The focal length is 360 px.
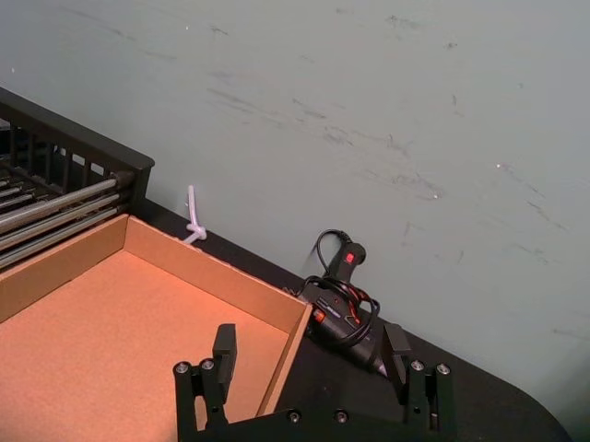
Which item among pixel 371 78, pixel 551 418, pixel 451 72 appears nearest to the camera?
pixel 451 72

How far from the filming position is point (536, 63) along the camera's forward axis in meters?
0.304

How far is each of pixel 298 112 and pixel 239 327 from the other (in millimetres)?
222

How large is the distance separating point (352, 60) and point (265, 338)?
0.895ft

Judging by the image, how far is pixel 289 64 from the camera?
36.3 centimetres

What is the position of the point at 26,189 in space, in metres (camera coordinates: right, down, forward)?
(-0.278, -0.038, 0.369)

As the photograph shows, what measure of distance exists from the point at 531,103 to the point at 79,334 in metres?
0.413

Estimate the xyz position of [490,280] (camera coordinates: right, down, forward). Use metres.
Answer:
(0.204, 0.057, 0.379)

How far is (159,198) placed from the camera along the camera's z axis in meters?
0.465

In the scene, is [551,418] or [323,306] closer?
[323,306]

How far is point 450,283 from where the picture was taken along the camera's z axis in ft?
1.291

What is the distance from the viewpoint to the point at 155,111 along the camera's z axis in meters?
0.426

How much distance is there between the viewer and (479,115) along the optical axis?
32.9 cm

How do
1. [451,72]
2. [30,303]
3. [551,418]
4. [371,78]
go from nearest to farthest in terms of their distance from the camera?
[30,303] < [451,72] < [371,78] < [551,418]

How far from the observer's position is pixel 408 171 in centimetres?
36.5

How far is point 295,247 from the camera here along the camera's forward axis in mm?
432

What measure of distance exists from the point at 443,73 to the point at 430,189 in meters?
0.109

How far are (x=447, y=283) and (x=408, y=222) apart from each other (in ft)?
0.267

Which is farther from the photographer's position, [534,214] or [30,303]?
[534,214]

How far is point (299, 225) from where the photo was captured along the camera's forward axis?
420 mm

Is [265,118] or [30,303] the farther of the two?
[265,118]

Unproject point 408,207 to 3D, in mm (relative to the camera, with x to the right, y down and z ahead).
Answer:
(116, -20, 378)

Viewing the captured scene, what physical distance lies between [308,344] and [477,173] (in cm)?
23.0
